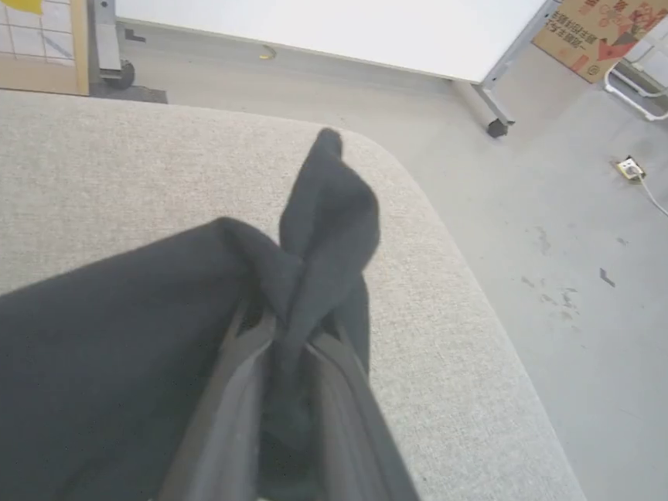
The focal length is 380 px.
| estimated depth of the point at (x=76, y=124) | 216 millimetres |
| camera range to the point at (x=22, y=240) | 159 millimetres |
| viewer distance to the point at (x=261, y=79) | 975 millimetres |
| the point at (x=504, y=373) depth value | 276 millimetres |
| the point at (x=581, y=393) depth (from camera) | 830 millimetres |
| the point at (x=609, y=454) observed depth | 775 millimetres |
